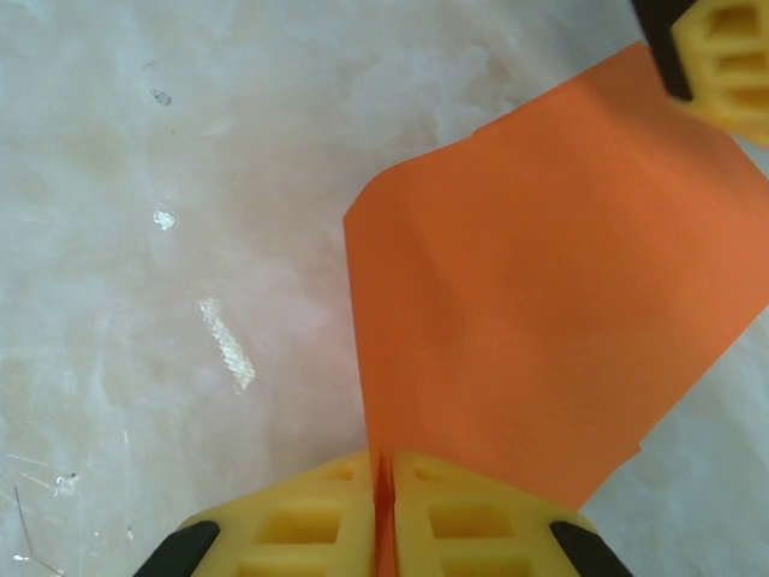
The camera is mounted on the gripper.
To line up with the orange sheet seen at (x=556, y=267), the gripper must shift right.
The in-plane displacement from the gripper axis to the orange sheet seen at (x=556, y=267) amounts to 48 millimeters to the right and 21 millimeters up.
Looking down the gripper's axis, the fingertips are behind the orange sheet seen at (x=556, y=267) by 55 millimeters.
